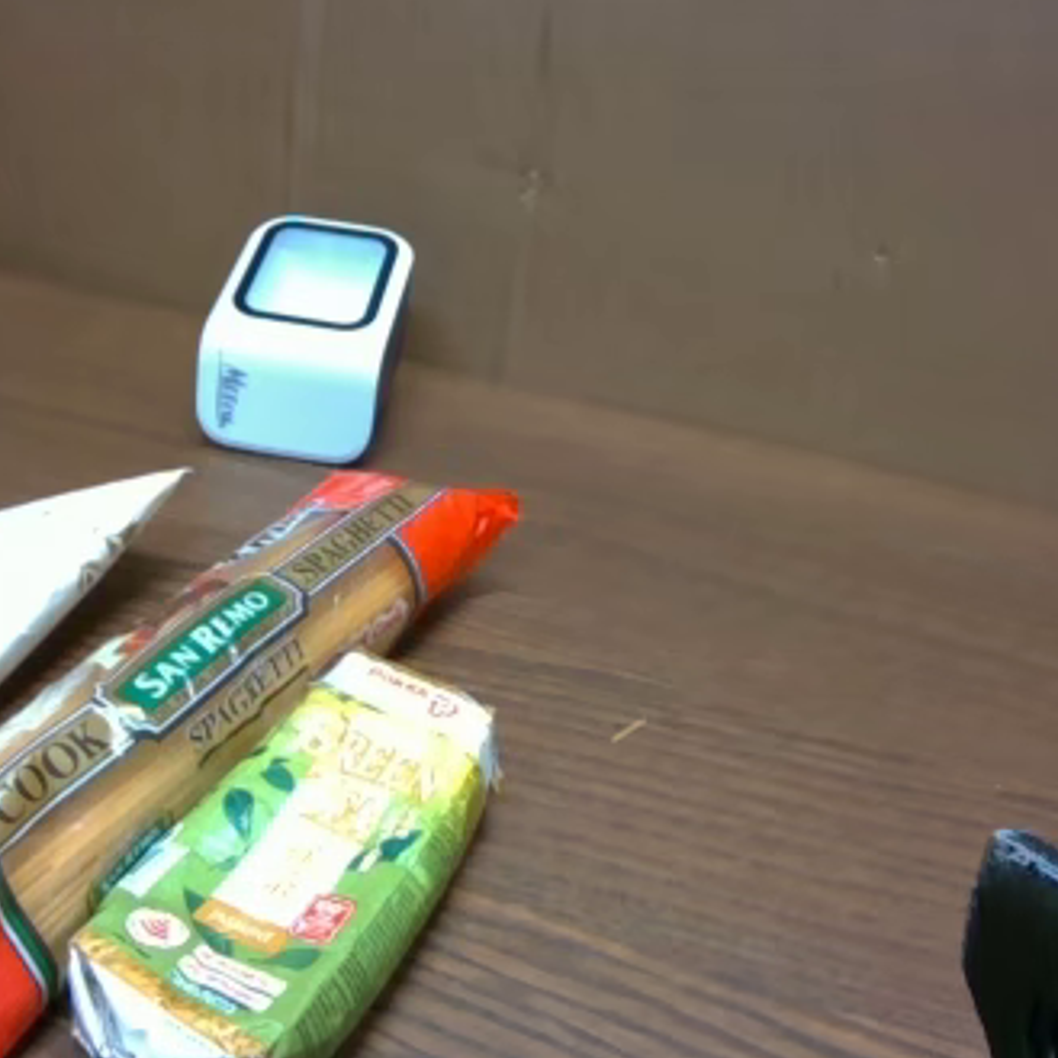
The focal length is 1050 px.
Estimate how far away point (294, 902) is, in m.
0.259
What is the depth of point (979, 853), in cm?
33.8
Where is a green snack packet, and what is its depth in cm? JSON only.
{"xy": [249, 937], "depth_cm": 24.7}
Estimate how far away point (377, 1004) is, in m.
0.269
